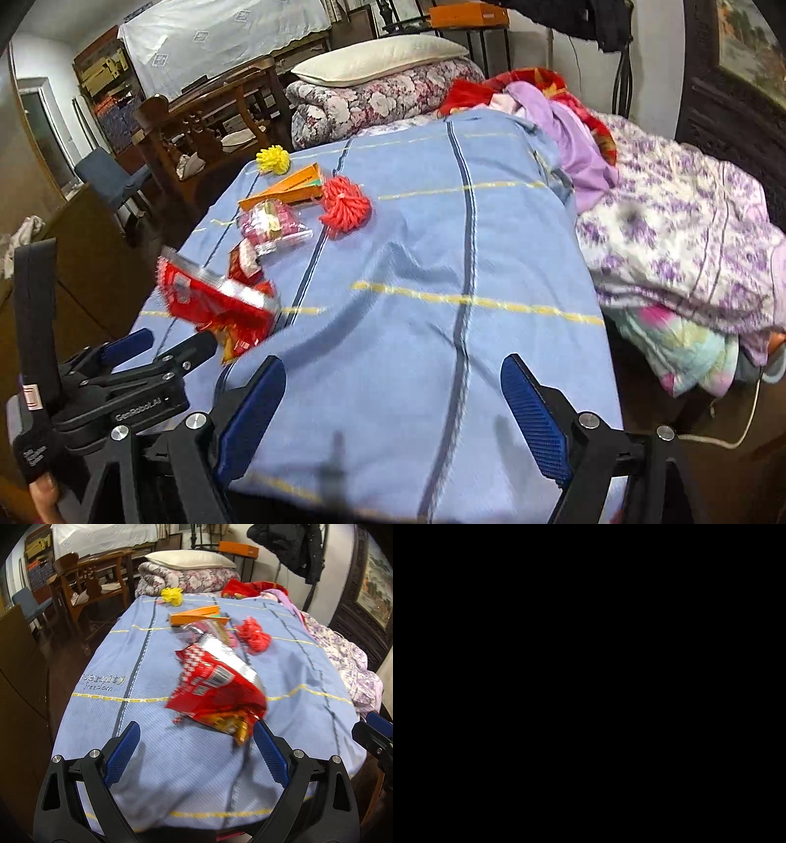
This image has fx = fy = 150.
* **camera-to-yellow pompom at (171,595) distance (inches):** 12.4
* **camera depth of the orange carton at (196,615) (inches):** 9.7
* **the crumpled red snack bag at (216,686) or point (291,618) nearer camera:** crumpled red snack bag at (216,686)
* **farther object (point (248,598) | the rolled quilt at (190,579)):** rolled quilt at (190,579)
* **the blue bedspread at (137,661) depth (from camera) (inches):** 8.4
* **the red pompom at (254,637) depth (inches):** 8.9
